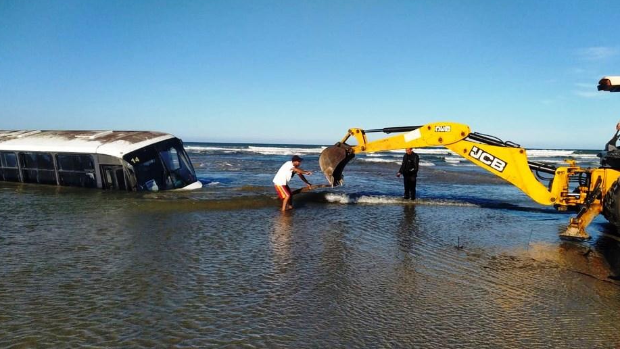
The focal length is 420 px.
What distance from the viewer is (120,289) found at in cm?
492

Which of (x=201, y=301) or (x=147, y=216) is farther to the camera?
(x=147, y=216)

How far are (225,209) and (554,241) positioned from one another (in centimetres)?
744

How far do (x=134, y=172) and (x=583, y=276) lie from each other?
11.9 metres

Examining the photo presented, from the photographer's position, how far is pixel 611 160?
8.00m

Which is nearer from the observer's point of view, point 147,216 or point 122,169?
point 147,216

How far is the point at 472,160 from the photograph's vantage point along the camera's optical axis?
9.92 meters

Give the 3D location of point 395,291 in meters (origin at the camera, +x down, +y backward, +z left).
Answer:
(1.39, -4.99, -1.01)

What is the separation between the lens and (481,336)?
3.82m

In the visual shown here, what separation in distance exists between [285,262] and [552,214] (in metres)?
8.59

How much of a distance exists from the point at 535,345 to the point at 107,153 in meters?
12.9

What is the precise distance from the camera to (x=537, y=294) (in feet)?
16.4

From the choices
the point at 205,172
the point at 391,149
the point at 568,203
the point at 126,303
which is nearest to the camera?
the point at 126,303

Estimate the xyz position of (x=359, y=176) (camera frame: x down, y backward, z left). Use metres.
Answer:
(0.13, -22.35, -2.63)

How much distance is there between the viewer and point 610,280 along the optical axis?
5.56 meters

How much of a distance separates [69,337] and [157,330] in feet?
2.36

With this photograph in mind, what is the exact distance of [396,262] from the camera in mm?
6266

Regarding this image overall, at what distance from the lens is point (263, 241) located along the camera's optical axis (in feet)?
24.4

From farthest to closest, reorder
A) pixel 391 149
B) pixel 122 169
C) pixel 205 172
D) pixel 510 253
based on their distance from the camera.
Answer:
1. pixel 205 172
2. pixel 122 169
3. pixel 391 149
4. pixel 510 253

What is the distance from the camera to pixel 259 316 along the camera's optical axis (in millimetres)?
4209

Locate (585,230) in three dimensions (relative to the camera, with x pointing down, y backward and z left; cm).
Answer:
(119, -872, -577)

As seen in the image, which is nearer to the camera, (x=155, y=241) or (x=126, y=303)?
(x=126, y=303)

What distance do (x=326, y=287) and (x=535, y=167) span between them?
6688 mm
